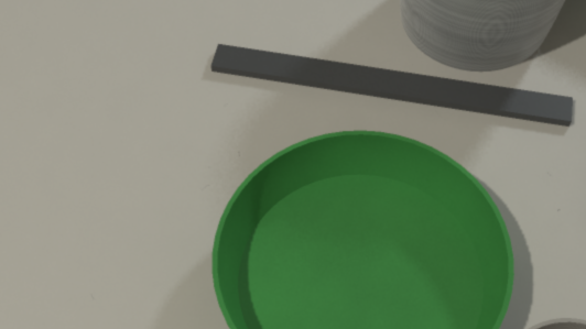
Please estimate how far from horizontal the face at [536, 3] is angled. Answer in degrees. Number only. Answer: 88
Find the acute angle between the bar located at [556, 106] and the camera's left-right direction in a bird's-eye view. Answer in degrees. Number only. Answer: 12
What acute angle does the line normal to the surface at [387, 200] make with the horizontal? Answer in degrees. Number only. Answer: 90
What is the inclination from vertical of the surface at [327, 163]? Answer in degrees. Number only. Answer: 19
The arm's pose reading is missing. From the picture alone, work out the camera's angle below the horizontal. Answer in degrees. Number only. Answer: 58
